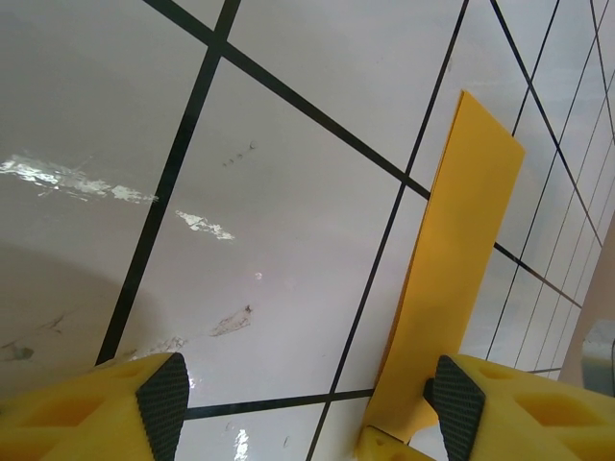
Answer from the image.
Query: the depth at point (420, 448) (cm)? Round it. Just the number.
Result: 25
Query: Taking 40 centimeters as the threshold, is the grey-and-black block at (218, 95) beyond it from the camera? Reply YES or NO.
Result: Grey-and-black block not found.
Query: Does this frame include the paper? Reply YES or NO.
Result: YES.
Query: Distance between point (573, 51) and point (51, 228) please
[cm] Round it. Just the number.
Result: 35
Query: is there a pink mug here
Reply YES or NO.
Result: NO.
